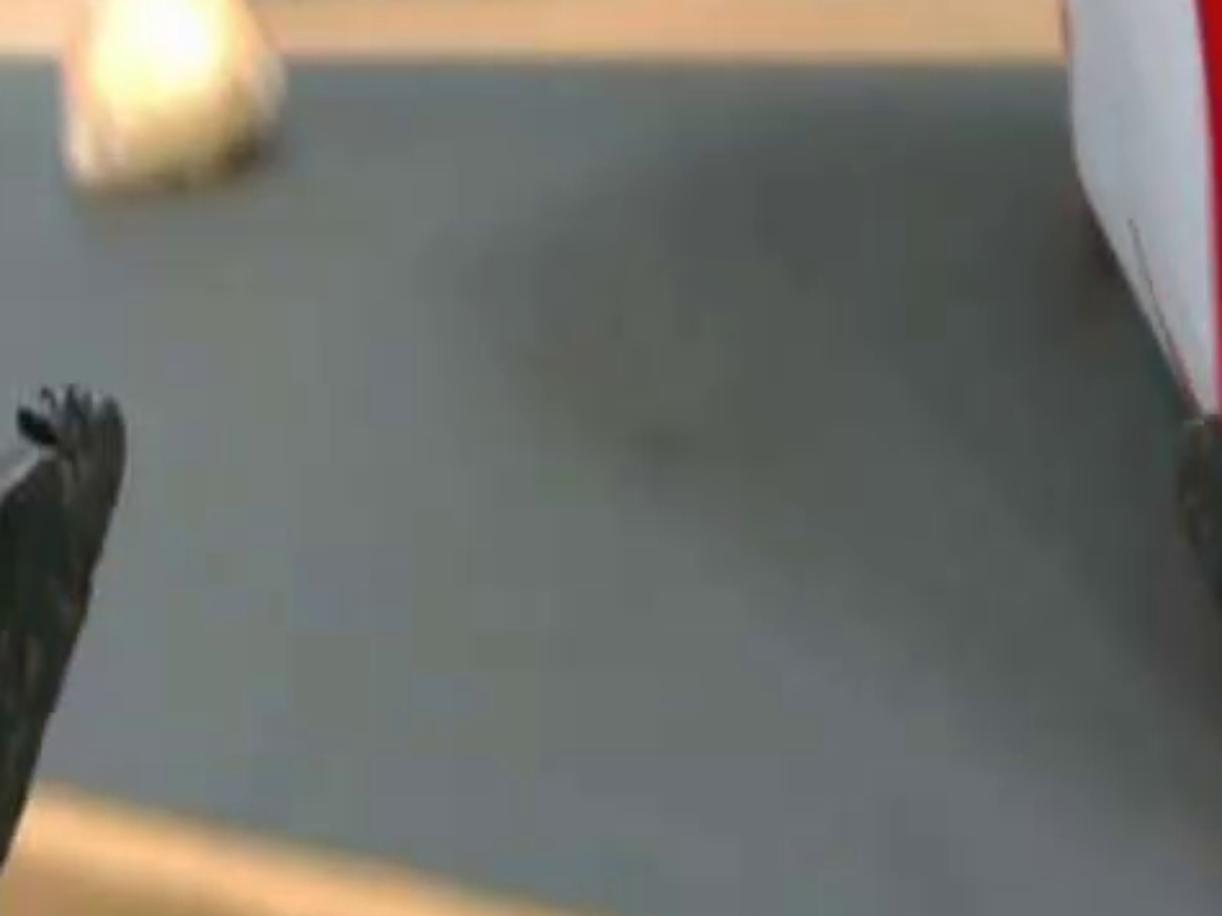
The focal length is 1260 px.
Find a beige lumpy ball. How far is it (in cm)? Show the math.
Pixel: (171, 81)
Edge pixels: (68, 73), (281, 73)
Size in the image = 281 − 68 = 213 px
True size ≈ 7.9 cm
Distance = focal length × true size / size in the image = 1260 × 7.9 / 213 = 46.7 cm
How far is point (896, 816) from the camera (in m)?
0.223
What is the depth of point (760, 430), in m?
0.319
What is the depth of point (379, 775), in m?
0.241
